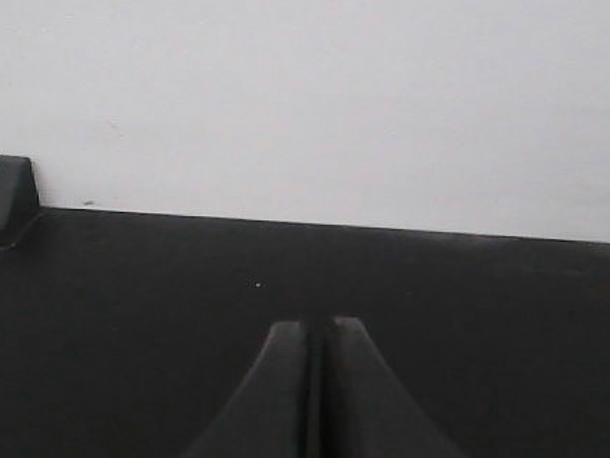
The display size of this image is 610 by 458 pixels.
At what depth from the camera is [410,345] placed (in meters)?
0.666

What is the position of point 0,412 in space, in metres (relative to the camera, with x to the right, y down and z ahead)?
(-0.246, 0.149, 0.586)

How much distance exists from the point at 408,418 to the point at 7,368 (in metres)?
0.612

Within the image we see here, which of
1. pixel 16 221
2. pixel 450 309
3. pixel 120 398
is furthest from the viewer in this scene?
pixel 16 221

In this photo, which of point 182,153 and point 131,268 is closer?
point 131,268

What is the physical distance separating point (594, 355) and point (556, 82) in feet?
0.937

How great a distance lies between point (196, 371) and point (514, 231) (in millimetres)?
428

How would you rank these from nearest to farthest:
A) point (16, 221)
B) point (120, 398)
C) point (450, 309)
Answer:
point (120, 398) → point (450, 309) → point (16, 221)

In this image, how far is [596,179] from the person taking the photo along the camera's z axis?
2.655 feet

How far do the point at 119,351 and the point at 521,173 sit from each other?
1.572 feet

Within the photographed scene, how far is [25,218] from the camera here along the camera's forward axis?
815 mm

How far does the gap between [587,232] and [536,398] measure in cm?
30.4

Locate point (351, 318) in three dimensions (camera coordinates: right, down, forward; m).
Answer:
(0.045, 0.087, 0.686)

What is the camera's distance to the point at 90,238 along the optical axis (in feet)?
2.634

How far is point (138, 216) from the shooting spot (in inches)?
33.21

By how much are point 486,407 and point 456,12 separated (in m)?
0.384

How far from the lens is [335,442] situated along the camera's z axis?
0.092 m

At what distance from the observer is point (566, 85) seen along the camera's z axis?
0.744 meters

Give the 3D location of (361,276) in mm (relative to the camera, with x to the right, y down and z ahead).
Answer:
(61, 51, 755)

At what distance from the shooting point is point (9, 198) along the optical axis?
792 mm

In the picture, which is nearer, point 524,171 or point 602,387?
point 602,387

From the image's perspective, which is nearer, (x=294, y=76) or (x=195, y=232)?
(x=294, y=76)

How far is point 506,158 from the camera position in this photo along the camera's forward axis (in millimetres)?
796
